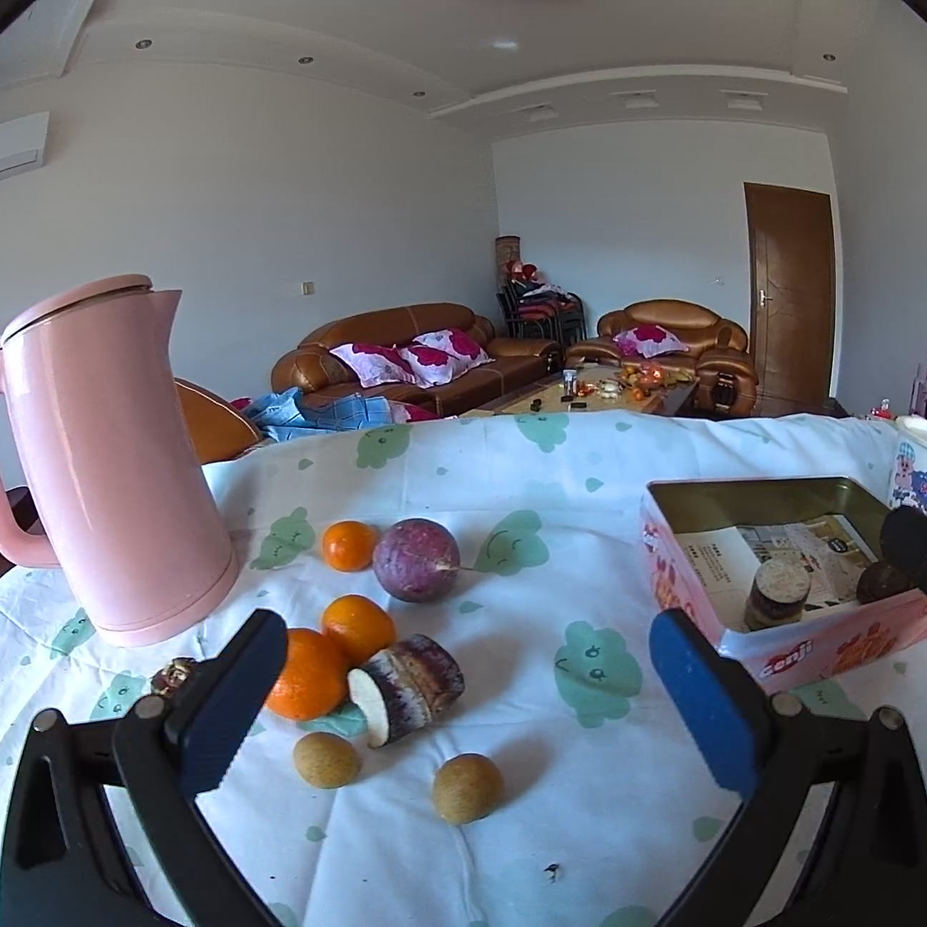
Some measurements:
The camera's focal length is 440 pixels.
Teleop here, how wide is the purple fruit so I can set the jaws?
The span of the purple fruit from edge to edge is 5.0 centimetres.
